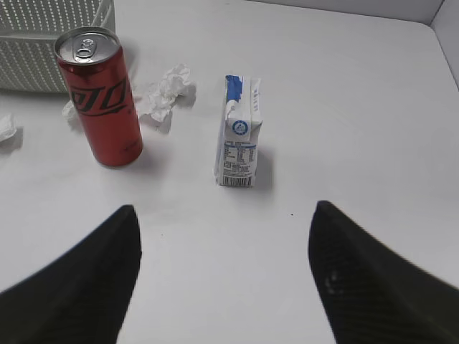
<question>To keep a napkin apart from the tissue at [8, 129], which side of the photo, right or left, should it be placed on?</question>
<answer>right</answer>
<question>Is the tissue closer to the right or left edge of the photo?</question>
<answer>left</answer>
